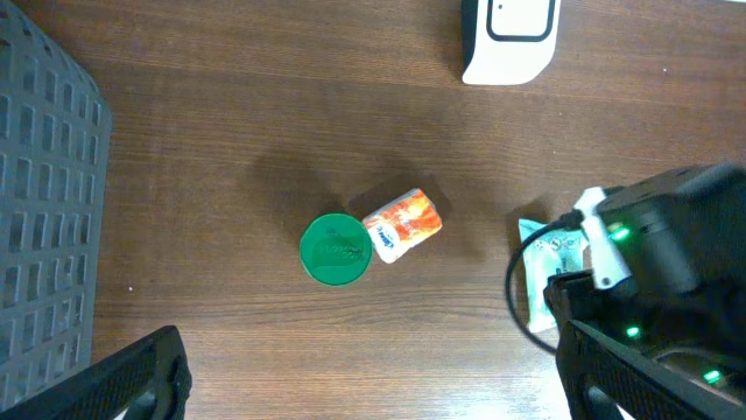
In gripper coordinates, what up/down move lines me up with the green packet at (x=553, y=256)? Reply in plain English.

Move the gripper 15.3 cm down.

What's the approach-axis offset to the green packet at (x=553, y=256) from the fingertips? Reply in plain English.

27.8 cm from the fingertips.

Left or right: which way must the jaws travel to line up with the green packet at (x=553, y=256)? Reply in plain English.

Easy: right.

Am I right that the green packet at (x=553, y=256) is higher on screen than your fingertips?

Yes.

